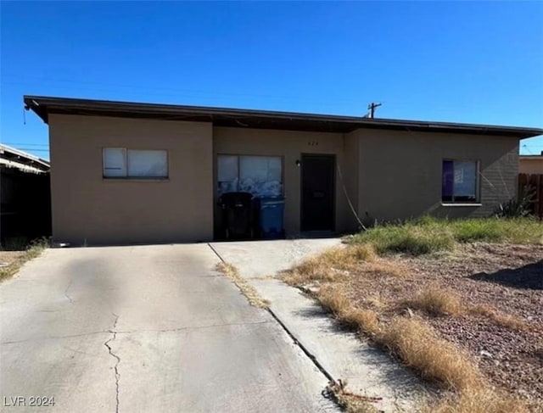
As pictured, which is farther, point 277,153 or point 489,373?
point 277,153

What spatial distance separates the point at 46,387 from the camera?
292 cm

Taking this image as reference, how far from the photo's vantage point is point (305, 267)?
6707 millimetres

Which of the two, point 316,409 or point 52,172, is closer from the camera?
point 316,409

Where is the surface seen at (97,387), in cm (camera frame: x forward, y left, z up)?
(293, 126, -131)

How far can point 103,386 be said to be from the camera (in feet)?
9.65

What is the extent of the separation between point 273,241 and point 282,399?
774 cm

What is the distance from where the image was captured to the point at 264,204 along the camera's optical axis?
11070mm

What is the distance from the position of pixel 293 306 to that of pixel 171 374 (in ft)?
6.57

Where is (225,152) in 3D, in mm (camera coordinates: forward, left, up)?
(11375, 1306, 1534)

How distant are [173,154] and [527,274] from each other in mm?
7969

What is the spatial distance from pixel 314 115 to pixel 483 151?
6.37 m

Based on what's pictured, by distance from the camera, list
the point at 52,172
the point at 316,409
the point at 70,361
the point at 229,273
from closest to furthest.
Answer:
the point at 316,409 < the point at 70,361 < the point at 229,273 < the point at 52,172

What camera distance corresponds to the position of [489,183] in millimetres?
13398

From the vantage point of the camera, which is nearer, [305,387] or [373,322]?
[305,387]

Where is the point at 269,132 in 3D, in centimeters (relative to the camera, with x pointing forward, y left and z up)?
(1178, 6, 216)

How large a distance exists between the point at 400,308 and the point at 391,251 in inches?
157

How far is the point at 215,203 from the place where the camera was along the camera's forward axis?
11.4m

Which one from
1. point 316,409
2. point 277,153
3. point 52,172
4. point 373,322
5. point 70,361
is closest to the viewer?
point 316,409

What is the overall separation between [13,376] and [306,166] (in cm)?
1001

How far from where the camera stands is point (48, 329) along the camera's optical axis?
4.08 metres

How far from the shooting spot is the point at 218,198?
450 inches

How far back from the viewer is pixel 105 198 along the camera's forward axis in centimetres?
984
